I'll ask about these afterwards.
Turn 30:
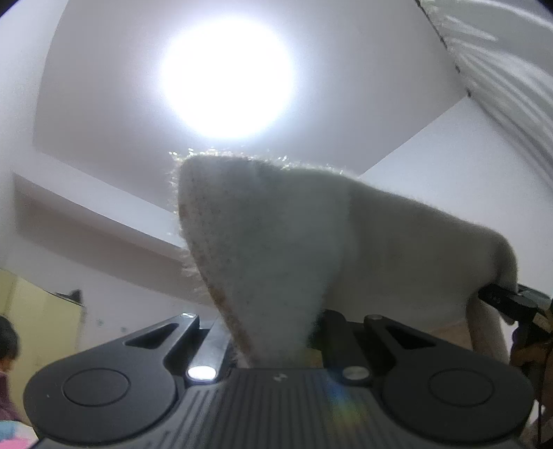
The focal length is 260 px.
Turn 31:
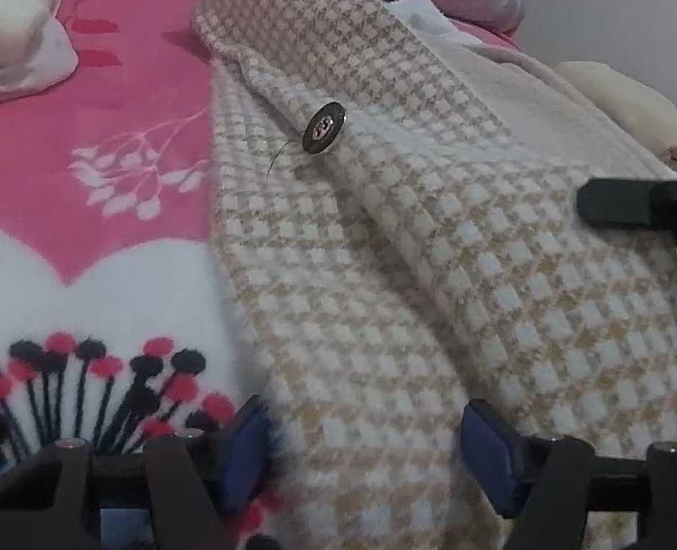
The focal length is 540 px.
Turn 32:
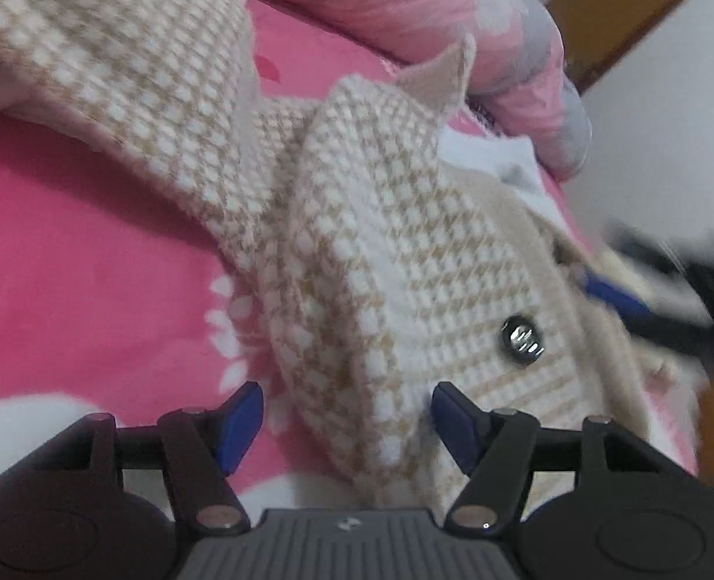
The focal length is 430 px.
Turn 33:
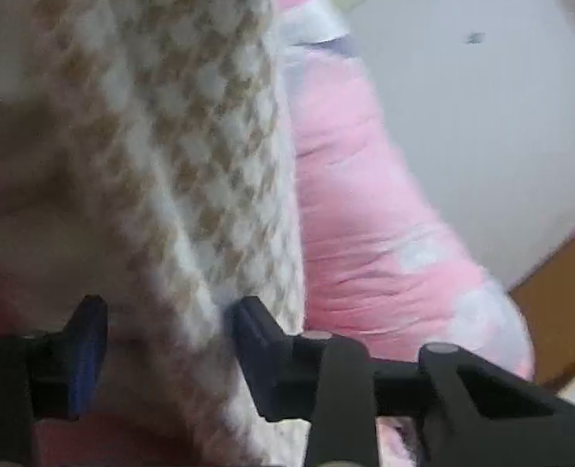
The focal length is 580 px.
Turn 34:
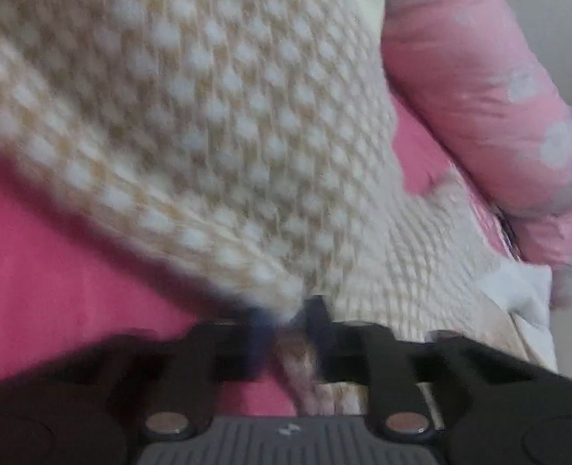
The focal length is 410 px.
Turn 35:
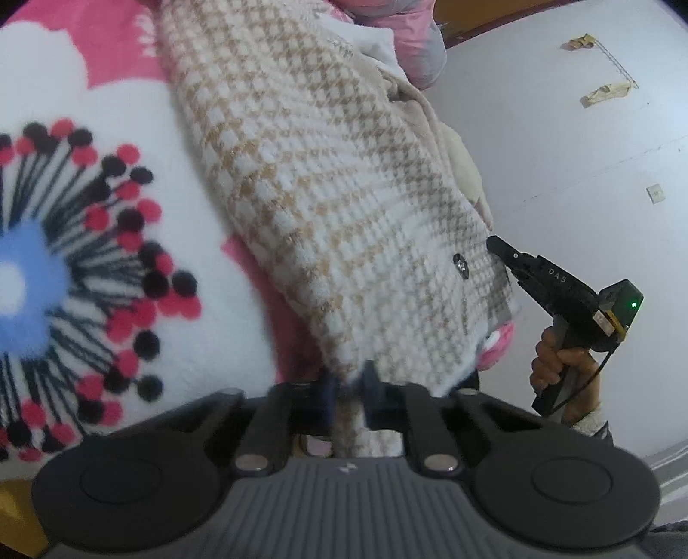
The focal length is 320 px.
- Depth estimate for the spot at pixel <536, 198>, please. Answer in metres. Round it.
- 1.3 meters.
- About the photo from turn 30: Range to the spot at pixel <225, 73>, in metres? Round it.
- 1.6 meters.
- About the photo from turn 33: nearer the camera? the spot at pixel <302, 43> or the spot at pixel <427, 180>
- The spot at pixel <302, 43>.
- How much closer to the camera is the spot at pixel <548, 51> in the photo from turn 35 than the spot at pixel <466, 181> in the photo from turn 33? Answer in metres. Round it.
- 1.9 meters.
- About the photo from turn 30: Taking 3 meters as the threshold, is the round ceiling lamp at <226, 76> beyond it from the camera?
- No.
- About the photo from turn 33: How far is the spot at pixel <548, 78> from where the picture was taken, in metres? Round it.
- 3.0 meters.
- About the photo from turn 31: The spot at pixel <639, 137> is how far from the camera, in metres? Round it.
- 0.6 meters.
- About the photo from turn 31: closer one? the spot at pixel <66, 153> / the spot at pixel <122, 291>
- The spot at pixel <122, 291>.
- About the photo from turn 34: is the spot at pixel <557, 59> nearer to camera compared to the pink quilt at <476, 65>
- No.
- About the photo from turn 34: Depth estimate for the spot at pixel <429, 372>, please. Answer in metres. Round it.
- 0.1 meters.
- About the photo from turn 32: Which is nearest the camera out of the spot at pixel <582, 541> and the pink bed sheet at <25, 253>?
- The spot at pixel <582, 541>.
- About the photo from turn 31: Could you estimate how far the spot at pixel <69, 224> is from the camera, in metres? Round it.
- 0.2 meters.
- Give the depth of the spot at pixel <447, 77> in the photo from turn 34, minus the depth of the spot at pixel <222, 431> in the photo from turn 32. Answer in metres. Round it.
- 0.4 meters.
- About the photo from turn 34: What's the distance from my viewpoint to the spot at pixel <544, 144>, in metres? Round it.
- 0.6 meters.
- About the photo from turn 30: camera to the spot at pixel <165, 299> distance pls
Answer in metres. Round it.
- 3.1 meters.
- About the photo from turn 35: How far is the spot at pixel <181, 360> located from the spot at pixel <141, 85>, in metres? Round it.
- 0.1 meters.
